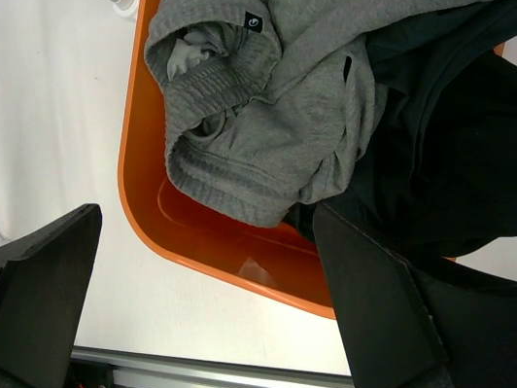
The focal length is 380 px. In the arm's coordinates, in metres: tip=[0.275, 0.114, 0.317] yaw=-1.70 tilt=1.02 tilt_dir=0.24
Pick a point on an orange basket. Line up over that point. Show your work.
Orange basket: pixel (274, 263)
Spot straight below the gripper: (322, 195)
Gap right in the image ≈ -0.046 m
Gap up in the image ≈ -0.058 m
Image right, in the arm's axes = (cos(yaw), sin(yaw)) = (cos(-1.70), sin(-1.70)) = (-0.129, -0.992)
Image up, in the arm's axes = (-sin(yaw), cos(yaw)) = (0.992, -0.129)
Move = gap right × image right + gap up × image up = -0.046 × (-0.129, -0.992) + (-0.058) × (0.992, -0.129) = (-0.052, 0.053) m
Goal = tip + move = (0.275, 0.114) + (-0.052, 0.053) = (0.223, 0.167) m
Length of the move = √((-0.052)² + 0.053²) = 0.074 m
Lined up before moving (within 0.02 m)? 0.074 ≥ 0.02, so no
